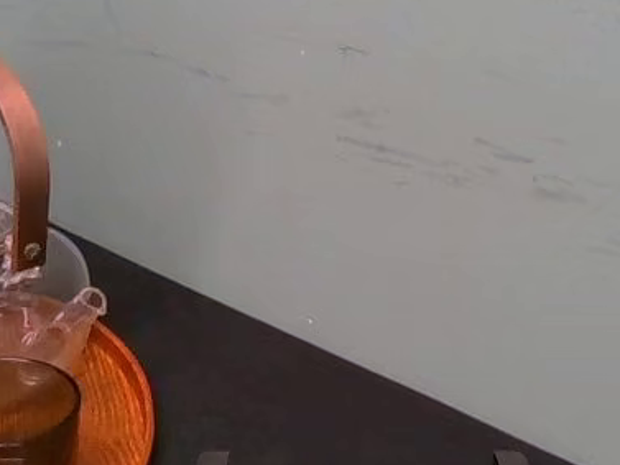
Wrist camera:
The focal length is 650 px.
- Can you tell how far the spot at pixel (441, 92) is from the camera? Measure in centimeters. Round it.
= 43
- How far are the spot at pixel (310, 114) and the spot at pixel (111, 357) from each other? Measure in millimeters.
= 221
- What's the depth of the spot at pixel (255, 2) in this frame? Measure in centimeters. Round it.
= 49
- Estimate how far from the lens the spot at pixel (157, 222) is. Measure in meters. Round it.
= 0.58
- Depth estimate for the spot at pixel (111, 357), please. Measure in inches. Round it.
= 17
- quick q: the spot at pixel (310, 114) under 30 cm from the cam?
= No.
